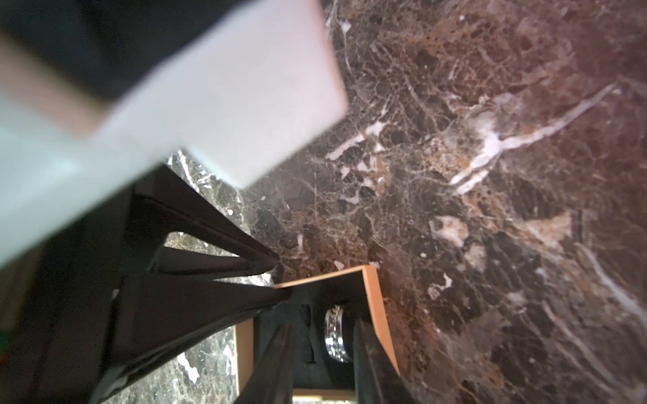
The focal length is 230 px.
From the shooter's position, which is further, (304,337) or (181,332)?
(304,337)

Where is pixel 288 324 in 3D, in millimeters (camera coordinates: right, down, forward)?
(-13, 44, 91)

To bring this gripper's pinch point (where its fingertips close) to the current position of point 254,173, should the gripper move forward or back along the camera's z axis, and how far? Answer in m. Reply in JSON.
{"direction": "back", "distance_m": 0.054}

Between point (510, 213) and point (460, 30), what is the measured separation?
9.5 centimetres

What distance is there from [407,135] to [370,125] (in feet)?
0.076

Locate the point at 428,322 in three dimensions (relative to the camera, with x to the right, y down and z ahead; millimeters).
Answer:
(50, 49, 104)

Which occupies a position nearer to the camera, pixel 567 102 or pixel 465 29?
pixel 567 102

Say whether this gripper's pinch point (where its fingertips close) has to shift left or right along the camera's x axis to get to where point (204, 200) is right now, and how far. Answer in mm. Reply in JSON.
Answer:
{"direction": "left", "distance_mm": 52}

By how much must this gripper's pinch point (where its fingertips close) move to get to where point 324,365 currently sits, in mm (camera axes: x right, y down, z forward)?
(1, 19, 12)

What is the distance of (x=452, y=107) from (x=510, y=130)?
0.091ft

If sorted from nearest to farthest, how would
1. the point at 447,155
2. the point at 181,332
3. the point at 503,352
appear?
the point at 181,332, the point at 503,352, the point at 447,155

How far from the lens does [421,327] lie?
10.4 centimetres

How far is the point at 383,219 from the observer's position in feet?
0.398

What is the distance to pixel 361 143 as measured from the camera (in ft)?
0.444

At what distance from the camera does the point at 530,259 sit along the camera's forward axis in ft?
0.305

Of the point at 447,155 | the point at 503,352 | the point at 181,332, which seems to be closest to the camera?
the point at 181,332

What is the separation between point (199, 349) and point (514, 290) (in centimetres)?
18.7

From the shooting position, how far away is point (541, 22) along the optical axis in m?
0.107

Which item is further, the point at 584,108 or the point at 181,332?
the point at 584,108

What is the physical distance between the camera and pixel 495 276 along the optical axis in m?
0.097

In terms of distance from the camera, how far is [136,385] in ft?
0.585

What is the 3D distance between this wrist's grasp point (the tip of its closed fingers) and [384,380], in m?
0.036

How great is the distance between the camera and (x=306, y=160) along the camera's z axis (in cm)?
15.0

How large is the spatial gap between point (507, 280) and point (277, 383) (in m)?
0.097

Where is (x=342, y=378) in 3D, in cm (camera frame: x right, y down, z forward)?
(1.0, 7.1, 10.2)

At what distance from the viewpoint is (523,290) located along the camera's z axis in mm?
92
